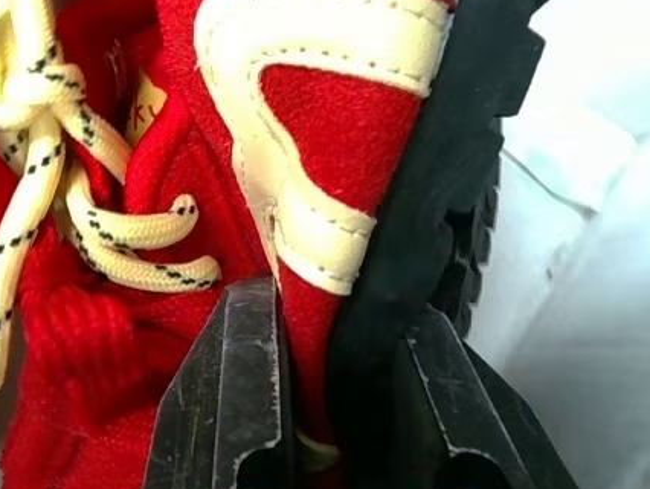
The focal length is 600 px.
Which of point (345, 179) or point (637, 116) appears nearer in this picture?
point (345, 179)

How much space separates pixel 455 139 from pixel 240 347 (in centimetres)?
3.4

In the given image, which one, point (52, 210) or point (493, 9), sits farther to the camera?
point (52, 210)

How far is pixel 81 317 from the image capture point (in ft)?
0.320

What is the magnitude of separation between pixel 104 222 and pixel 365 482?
0.058m

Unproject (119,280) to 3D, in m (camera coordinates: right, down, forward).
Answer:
(-0.036, 0.006, 0.103)

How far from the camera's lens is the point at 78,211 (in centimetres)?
9.9

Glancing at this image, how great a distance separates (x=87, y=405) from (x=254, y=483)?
54 millimetres

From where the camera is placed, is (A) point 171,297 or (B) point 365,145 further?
(A) point 171,297

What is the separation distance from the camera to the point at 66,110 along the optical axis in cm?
9.6

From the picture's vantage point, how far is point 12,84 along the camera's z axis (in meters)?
0.089

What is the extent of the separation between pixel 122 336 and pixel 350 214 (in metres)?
0.052

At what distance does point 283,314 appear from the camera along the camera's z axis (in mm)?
77

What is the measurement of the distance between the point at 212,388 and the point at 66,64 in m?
0.058

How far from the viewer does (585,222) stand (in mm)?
216

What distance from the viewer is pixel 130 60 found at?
111 millimetres

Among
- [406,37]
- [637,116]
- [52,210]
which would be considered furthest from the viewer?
[637,116]

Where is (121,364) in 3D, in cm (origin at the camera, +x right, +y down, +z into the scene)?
(-3.5, 2.1, 10.1)

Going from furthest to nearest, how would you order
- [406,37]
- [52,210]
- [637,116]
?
[637,116]
[52,210]
[406,37]

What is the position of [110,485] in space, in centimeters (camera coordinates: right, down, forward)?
(-3.8, 4.3, 10.4)

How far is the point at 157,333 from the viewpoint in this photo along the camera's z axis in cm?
10.7

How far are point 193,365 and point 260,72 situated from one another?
0.034m

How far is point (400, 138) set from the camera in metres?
0.066
